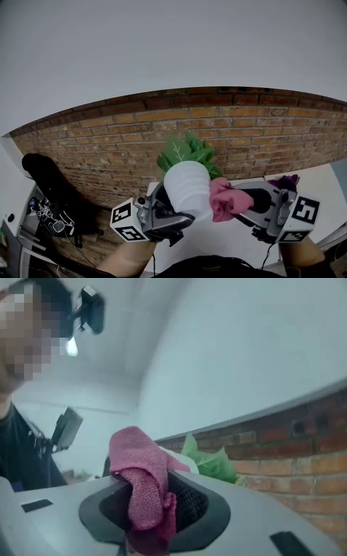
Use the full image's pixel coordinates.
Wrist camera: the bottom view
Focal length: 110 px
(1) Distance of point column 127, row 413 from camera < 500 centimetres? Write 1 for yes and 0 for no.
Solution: 1
